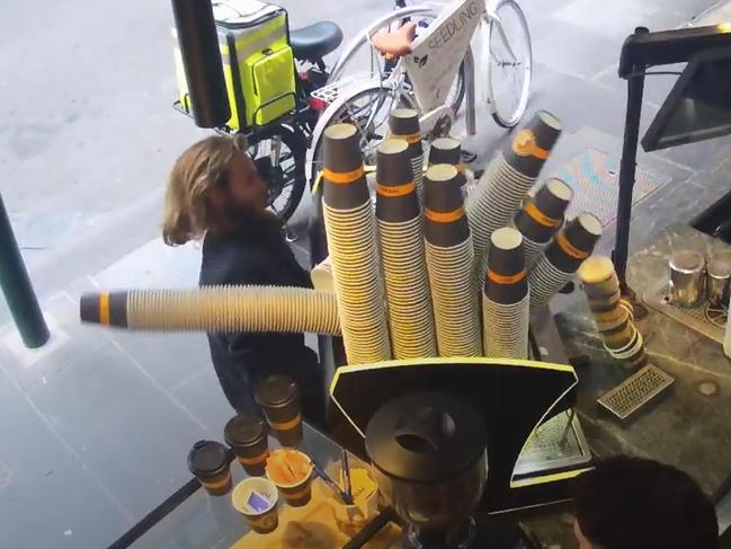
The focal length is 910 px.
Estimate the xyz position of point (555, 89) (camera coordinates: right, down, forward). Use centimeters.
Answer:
(105, -102, 503)

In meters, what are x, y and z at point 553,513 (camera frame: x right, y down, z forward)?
(0.36, 0.45, 1.73)

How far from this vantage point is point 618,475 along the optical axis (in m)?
1.39

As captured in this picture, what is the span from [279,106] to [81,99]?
2014 millimetres

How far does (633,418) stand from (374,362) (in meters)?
0.73

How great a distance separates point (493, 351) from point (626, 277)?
920 millimetres

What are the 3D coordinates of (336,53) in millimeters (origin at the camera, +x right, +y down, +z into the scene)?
(-180, -1356, 5590)

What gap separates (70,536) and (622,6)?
181 inches

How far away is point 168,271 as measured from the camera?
4016 millimetres

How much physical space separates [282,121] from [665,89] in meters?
2.21

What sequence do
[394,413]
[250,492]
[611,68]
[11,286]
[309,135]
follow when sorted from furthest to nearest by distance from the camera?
1. [611,68]
2. [309,135]
3. [11,286]
4. [250,492]
5. [394,413]

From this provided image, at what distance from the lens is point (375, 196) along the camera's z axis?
1405 mm

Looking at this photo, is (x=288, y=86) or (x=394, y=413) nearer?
(x=394, y=413)

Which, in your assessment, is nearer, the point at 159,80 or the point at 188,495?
the point at 188,495

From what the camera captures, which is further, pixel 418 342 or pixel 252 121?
pixel 252 121

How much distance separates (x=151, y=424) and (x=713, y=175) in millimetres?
2598

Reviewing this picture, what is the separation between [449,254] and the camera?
136 centimetres

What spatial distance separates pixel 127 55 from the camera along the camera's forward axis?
5.76 m

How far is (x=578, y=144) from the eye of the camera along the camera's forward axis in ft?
14.9

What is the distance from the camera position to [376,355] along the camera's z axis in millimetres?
1477

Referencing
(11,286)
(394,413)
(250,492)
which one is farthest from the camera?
(11,286)

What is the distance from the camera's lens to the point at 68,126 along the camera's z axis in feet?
16.7

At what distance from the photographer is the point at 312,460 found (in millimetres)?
1741
